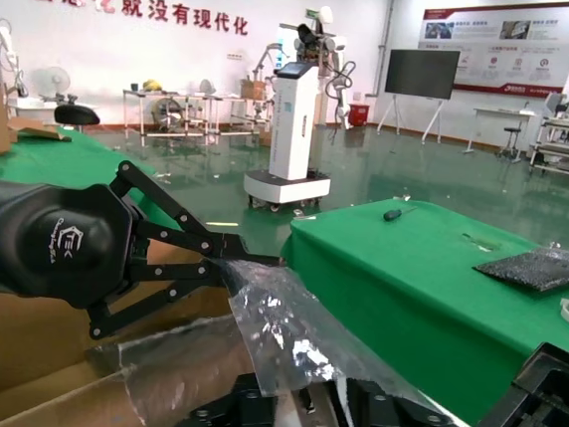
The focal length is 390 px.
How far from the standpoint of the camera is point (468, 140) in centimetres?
665.2

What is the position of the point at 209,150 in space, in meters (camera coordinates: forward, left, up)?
(5.175, 0.986, 0.821)

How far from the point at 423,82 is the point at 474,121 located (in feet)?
3.610

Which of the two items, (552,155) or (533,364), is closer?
(533,364)

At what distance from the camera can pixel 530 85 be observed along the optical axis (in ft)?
19.476

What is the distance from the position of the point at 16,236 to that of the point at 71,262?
33mm

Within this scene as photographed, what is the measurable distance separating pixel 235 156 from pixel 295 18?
2781mm

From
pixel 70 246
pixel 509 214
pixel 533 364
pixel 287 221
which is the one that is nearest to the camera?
pixel 70 246

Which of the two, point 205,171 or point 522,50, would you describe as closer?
point 205,171

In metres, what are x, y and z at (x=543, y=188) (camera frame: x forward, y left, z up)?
(4.861, -3.297, 0.317)

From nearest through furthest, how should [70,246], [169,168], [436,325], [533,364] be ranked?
[70,246] < [533,364] < [436,325] < [169,168]

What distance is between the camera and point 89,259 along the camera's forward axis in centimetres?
22.9

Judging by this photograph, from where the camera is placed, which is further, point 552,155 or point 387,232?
point 552,155

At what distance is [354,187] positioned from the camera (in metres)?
4.179

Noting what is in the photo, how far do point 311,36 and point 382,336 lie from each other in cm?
288.3

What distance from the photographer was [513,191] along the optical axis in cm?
459.7

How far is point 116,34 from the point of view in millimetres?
5067

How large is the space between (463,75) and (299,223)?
21.498 ft

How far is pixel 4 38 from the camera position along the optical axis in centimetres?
440.8

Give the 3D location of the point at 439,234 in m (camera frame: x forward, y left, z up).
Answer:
(1.145, -0.459, -0.062)

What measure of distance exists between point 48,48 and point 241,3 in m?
2.649

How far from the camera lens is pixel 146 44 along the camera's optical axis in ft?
17.296

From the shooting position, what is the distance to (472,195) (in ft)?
14.232
